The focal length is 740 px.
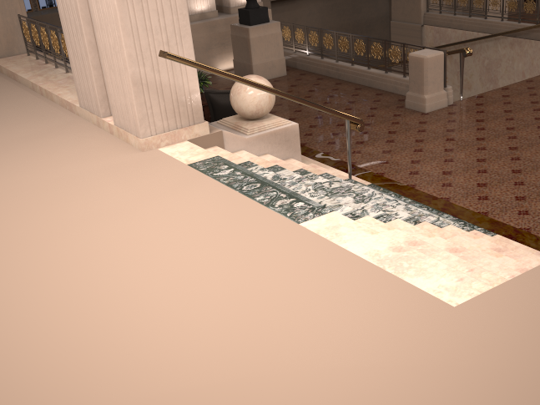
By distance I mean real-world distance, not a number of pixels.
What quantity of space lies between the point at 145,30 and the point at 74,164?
1424 mm

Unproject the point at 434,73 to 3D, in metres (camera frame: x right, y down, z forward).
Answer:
(2.37, -1.84, 10.70)

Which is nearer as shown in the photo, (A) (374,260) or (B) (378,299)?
(B) (378,299)

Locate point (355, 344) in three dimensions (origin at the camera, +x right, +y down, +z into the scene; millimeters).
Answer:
(461, 761, 3887)

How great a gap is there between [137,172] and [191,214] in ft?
4.01

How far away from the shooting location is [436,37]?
54.7ft

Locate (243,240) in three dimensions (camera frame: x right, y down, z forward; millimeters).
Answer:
(-188, 274, 5212)

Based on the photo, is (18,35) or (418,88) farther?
(18,35)

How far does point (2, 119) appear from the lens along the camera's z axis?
892 cm

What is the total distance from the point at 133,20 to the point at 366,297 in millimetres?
3843

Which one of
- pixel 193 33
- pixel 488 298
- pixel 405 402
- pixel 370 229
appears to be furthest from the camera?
pixel 193 33

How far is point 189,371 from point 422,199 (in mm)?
4709

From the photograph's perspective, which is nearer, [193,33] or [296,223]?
[296,223]

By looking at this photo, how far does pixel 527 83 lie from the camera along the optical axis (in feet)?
38.6

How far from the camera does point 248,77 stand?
813 cm

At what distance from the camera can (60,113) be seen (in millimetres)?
8909

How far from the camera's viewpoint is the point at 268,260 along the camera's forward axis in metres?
4.90

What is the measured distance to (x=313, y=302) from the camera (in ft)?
14.2

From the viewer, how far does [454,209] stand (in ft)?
25.1

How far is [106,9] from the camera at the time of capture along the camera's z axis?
700cm

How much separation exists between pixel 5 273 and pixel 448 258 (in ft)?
9.99

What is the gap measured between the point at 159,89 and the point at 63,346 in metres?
3.59

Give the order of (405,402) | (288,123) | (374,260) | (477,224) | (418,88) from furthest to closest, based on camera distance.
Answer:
(418,88) → (288,123) → (477,224) → (374,260) → (405,402)
